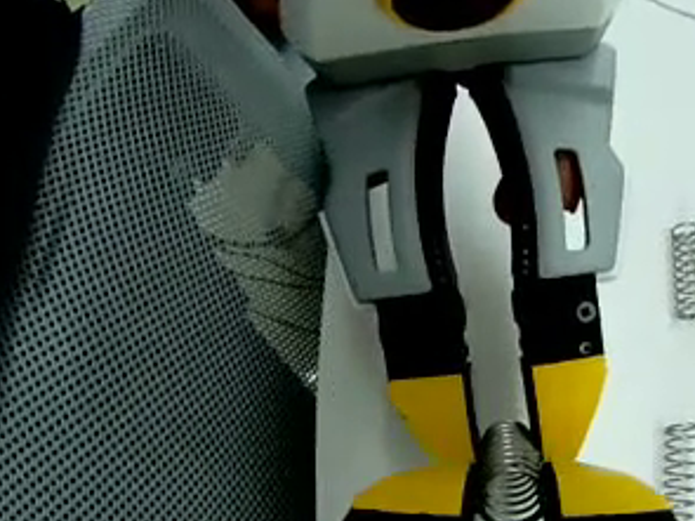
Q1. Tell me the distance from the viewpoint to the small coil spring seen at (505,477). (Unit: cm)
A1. Maybe 11 centimeters.

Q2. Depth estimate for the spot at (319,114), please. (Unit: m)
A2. About 0.13 meters from the camera.

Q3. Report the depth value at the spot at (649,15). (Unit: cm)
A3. Around 31 centimeters.

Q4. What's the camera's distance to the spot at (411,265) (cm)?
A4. That's 13 centimeters.

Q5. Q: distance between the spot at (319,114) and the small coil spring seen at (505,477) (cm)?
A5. It's about 11 centimeters.

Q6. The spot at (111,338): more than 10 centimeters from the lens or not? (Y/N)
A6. Y

